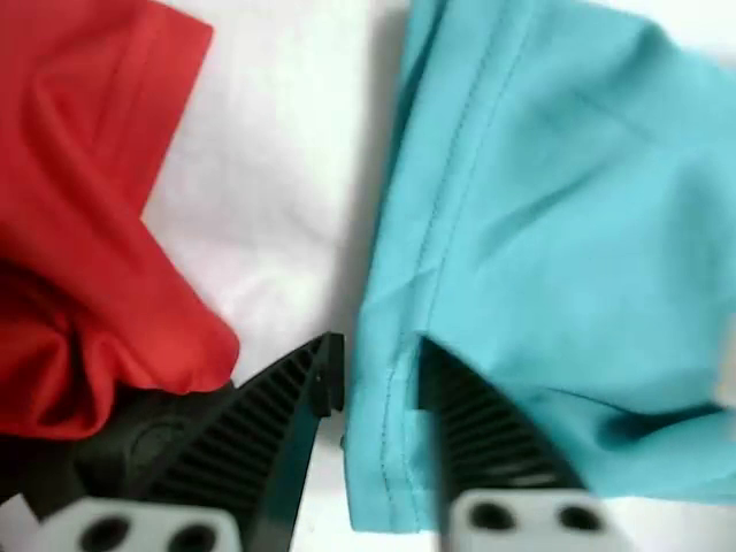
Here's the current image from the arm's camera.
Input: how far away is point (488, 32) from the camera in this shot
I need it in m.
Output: Roughly 0.117 m.
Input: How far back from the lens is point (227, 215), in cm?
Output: The depth is 14.7 cm.
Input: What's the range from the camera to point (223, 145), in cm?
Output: Depth: 14.1 cm.
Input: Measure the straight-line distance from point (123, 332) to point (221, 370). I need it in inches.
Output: About 1.1 in apart.
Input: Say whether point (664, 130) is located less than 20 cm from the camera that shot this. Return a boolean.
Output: True
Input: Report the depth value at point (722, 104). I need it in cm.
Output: About 12.7 cm from the camera.
